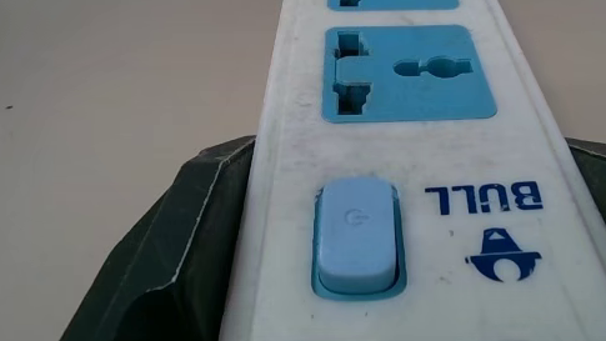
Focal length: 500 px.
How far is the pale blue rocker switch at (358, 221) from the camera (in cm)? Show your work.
Real size: about 1.7 cm
Edges: (358, 176), (358, 299)
Size in pixels = 299 - 176 = 123 px
Distance from the camera = focal length * real size / size in pixels = 500 * 1.7 / 123 = 6.9 cm
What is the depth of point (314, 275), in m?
0.067
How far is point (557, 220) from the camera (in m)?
0.072
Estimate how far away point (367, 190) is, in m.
0.072
